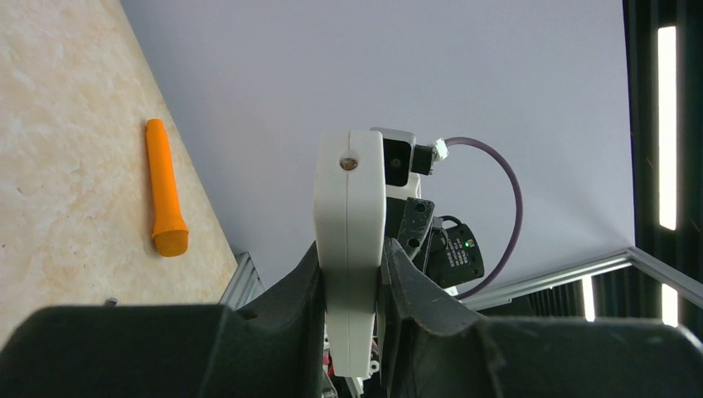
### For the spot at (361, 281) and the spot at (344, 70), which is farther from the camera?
I'd go with the spot at (344, 70).

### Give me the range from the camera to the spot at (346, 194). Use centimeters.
About 9.5 centimeters from the camera.

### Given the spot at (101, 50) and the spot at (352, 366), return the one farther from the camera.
The spot at (101, 50) sits farther back.

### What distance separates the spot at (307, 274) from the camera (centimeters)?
I'd say 10.3 centimeters.

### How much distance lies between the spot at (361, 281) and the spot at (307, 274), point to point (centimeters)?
About 2.0 centimeters.

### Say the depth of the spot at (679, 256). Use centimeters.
The depth is 231.4 centimeters.

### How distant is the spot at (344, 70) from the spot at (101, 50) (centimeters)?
About 41.4 centimeters apart.

